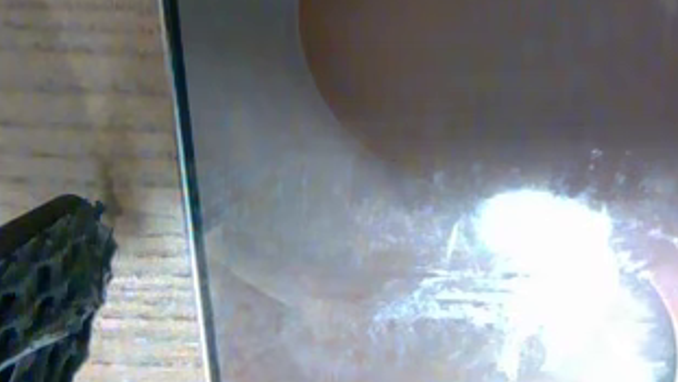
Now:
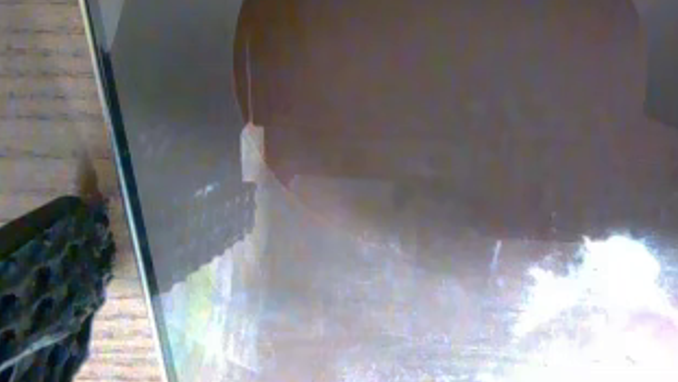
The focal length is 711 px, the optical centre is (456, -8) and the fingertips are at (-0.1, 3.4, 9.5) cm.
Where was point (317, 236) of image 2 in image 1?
[366, 172]
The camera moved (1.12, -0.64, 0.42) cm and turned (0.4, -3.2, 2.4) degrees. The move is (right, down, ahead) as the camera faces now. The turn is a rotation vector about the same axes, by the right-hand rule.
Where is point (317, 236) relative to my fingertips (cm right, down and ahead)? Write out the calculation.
Same point in image 1: (366, 172)
Lens distortion: small
Corrected for the turn = (366, 172) rotated by (-0.4, 3.2, -2.4) degrees = (414, 179)
Parallax in x = 414 - 317 = 97 px
Pixels from centre = 414 - 456 = -42 px
Depth = (focal length * move right - pixels from centre * move ahead) / parallax = (711 * 1.12 - (-42) * 0.42) / 97 = (796.32 - (-17.64)) / 97 = 813.96 / 97 = 8.4 cm
Right of the camera = (x - centre x) * depth / focal length = (317 - 456) * 8.4 / 711 = -1.6 cm
Down from the camera = (y - centre y) * depth / focal length = (236 - (-8)) * 8.4 / 711 = 2.9 cm
Offset = (right, down, depth) - fingertips = (-1.6, 2.9, 8.4) - (-0.1, 3.4, 9.5) = (-1.5, -0.5, -1.1) cm
Between the fingers? yes
